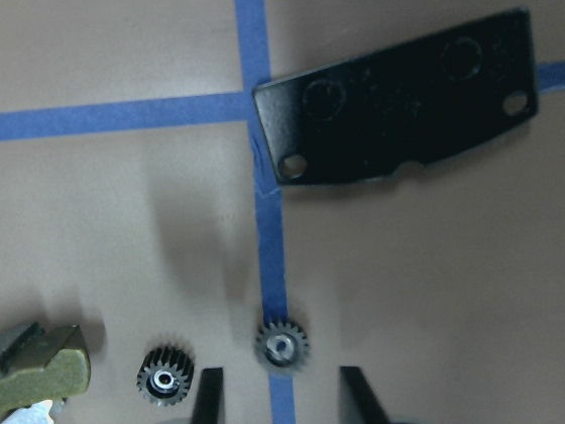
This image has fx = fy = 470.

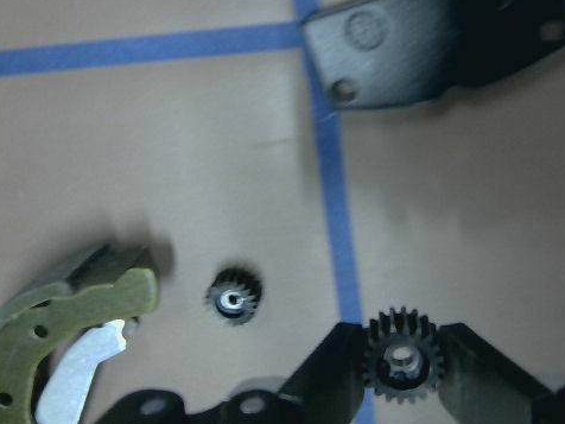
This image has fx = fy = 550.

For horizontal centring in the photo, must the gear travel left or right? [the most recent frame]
Left.
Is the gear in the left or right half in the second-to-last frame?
Left.
